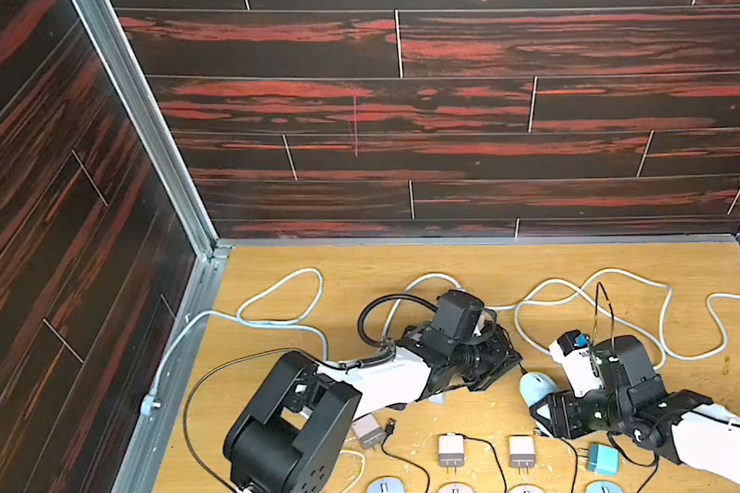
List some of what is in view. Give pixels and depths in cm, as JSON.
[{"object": "white cable left side", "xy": [150, 404], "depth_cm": 101.2}]
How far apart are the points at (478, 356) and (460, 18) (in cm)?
52.2
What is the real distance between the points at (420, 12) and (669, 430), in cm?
69.6
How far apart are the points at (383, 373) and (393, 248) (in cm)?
63.9
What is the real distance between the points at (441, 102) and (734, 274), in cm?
69.4
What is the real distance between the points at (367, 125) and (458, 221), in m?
0.297
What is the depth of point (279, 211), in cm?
119.2
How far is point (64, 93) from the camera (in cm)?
82.1
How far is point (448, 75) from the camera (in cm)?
94.6
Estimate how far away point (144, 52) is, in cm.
92.1
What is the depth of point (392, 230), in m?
1.247
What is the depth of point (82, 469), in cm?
86.0
